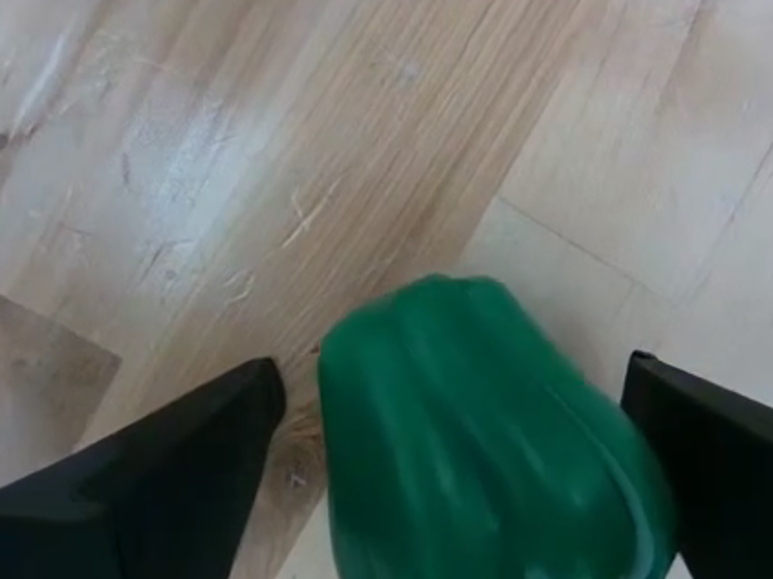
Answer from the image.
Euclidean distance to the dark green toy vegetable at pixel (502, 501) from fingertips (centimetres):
4
